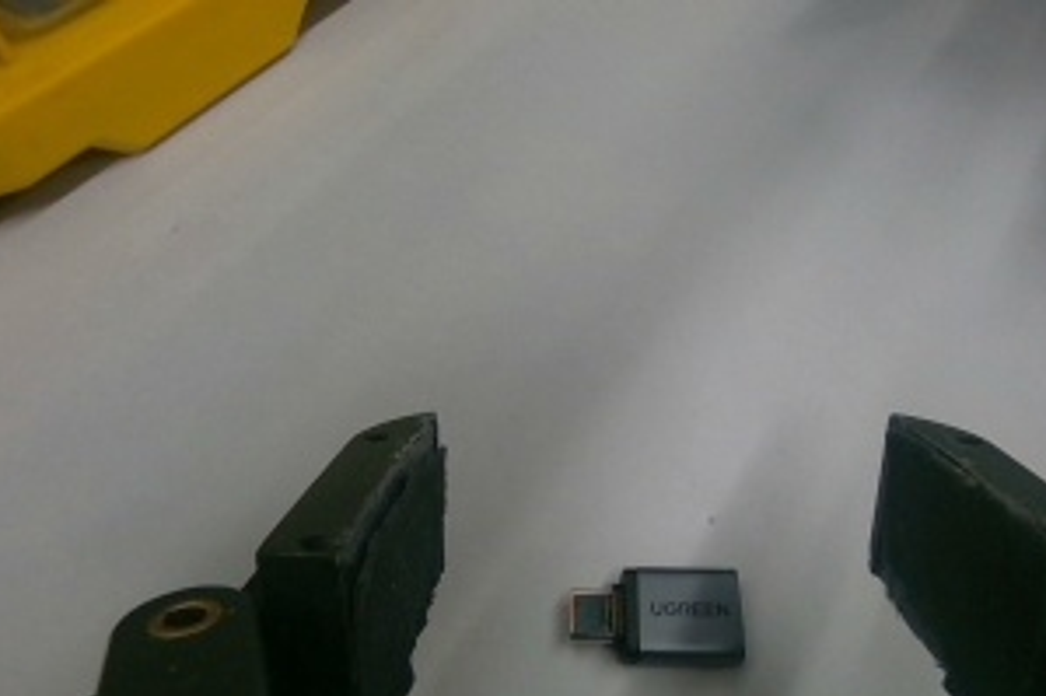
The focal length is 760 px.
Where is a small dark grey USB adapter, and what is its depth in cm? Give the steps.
Location: (669, 613)
Edge pixels: (571, 617), (739, 617)
Size in the image = 739 - 571 = 168 px
Actual size: about 2.6 cm
Distance = focal length * actual size / size in the image = 760 * 2.6 / 168 = 11.8 cm
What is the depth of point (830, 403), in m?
0.150
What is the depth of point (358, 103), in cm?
18.7
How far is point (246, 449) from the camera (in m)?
0.137
